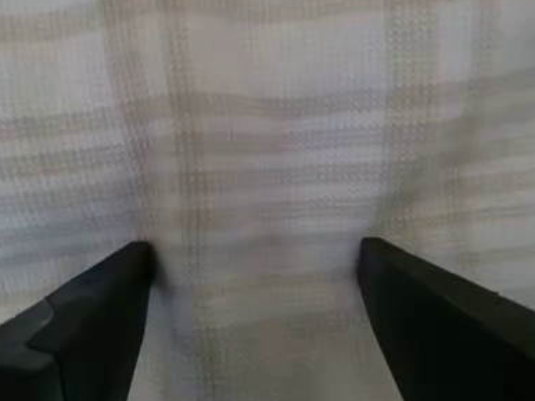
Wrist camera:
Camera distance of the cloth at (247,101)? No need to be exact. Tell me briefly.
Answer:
Close to 4 inches.
